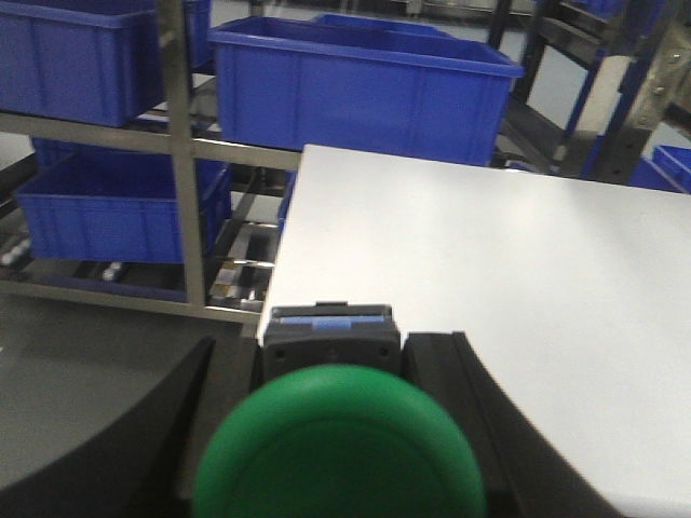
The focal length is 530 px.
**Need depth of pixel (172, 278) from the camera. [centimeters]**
138.6 cm

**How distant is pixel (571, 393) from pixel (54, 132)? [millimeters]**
864 mm

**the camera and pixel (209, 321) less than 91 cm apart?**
no

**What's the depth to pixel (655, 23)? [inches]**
30.9 in

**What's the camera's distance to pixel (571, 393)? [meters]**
0.492 m

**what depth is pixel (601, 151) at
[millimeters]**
913 mm

